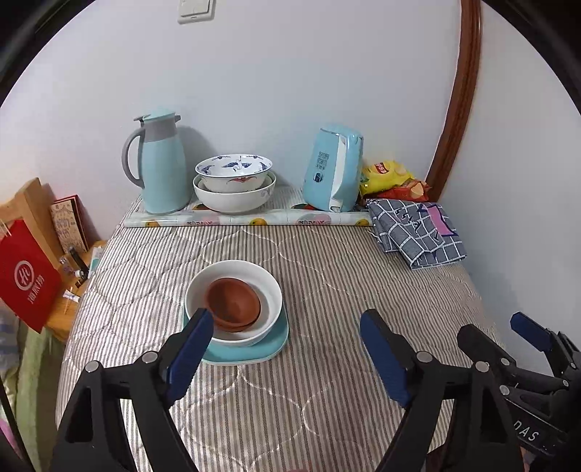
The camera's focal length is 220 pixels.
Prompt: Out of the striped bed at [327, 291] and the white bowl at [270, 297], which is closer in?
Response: the white bowl

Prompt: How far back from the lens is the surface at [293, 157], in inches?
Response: about 23.0 in

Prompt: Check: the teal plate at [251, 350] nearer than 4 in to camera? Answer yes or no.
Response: no

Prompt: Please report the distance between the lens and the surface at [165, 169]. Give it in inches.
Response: about 16.4 in

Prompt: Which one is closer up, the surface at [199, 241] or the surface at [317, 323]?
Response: the surface at [317, 323]

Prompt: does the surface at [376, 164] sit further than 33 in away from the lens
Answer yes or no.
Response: no

